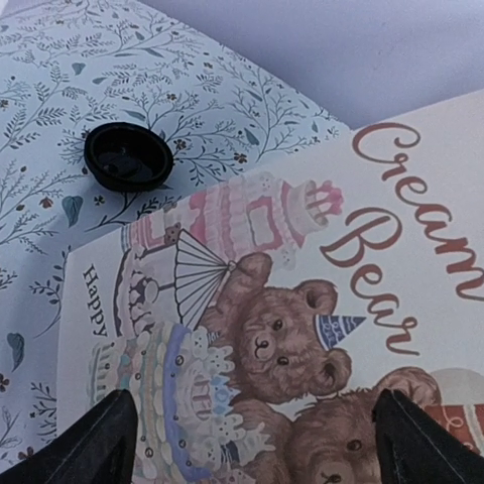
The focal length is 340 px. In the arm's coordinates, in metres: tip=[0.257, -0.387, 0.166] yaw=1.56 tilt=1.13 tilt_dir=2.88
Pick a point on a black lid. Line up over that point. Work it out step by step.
Black lid: at (129, 158)
Where the gripper would land: (218, 418)
Gap right in the image ~ -0.064 m
Gap up in the image ~ 0.239 m
Image right, in the arm's axes = (cos(yaw), sin(yaw)) = (cos(1.56), sin(1.56)) = (0.011, 1.000)
Image up, in the arm's axes = (-sin(yaw), cos(yaw)) = (-1.000, 0.011)
Move = gap right * image right + gap up * image up = -0.064 * (0.011, 1.000) + 0.239 * (-1.000, 0.011) = (-0.240, -0.061) m
Goal = tip + move = (0.257, -0.387) + (-0.240, -0.061) = (0.017, -0.448) m
Length of the move = sqrt((-0.240)**2 + (-0.061)**2) = 0.248 m
Already lined up (within 0.02 m)? 0.248 >= 0.02, so no
